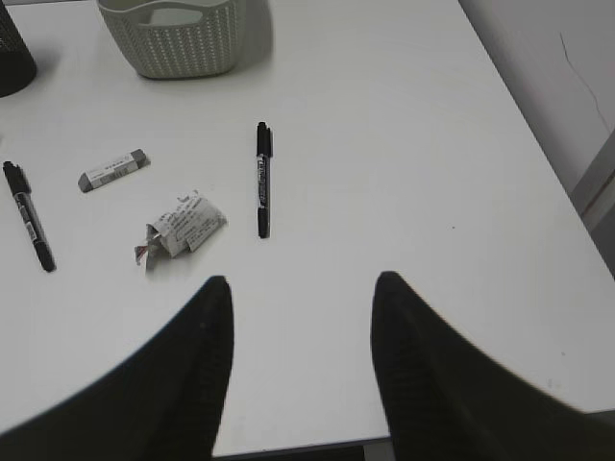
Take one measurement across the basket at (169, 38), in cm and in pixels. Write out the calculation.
Real span ≈ 13.1 cm
Edge pixels: (114, 39), (242, 39)
Span in pixels = 242 − 114 = 128 px
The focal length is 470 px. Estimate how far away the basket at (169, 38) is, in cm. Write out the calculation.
Distance from the camera = focal length × real span ÷ span in pixels = 470 × 13.1 ÷ 128 = 48.1 cm
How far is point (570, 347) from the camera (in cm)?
34.5
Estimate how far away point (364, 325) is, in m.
0.35
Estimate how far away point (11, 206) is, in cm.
42.8
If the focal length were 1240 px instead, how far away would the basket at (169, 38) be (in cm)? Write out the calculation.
Distance from the camera = focal length × real span ÷ span in pixels = 1240 × 13.1 ÷ 128 = 126.9 cm
